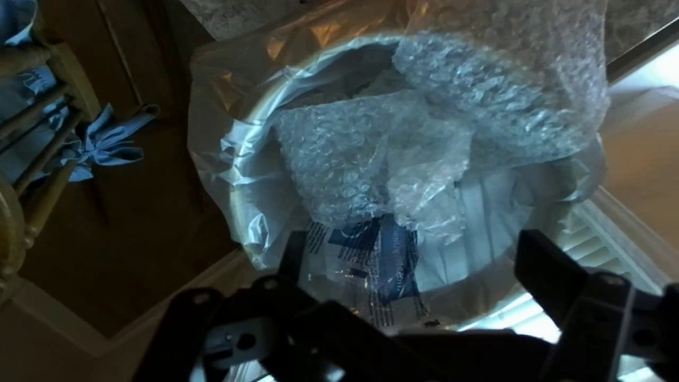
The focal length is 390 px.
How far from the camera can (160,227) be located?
126.9 cm

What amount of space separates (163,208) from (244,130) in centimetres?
113.7

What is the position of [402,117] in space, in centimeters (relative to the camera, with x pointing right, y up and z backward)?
(3.9, 4.9, -24.7)

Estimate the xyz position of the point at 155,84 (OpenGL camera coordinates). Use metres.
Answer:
(-0.479, 0.284, -1.003)

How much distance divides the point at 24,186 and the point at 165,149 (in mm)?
606

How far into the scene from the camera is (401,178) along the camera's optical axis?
0.876 feet

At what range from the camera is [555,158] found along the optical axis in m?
0.227

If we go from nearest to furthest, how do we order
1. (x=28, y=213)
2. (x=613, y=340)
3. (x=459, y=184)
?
(x=613, y=340) → (x=459, y=184) → (x=28, y=213)

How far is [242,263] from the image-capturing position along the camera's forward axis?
1206 mm

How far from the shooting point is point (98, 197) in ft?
4.016

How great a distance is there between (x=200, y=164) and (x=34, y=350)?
158.7 cm

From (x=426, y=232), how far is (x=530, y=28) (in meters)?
0.146

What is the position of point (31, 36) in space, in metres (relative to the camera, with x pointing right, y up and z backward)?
(-0.476, 0.242, -0.598)

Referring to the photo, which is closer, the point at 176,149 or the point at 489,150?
the point at 489,150

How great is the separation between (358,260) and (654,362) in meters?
0.201

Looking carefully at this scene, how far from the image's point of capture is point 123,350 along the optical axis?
1387 mm

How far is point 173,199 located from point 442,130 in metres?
1.129

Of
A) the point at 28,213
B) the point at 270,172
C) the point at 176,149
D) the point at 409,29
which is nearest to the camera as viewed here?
the point at 409,29

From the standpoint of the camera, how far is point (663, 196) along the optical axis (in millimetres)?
389

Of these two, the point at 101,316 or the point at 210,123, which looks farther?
the point at 101,316

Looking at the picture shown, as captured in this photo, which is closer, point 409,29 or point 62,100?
point 409,29

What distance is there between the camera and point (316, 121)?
0.240m

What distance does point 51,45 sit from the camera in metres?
0.628
